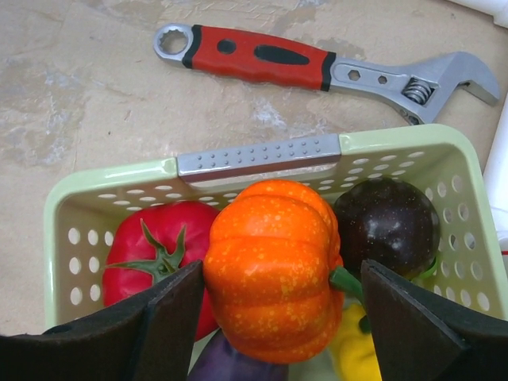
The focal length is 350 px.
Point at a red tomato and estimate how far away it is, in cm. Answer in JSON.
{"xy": [148, 253], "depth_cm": 17.8}
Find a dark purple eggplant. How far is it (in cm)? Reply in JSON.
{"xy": [385, 210], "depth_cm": 18.7}
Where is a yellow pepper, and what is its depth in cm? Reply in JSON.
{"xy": [352, 345], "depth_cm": 18.6}
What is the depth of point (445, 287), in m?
0.20
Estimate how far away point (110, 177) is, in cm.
16.9
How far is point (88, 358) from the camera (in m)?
0.06
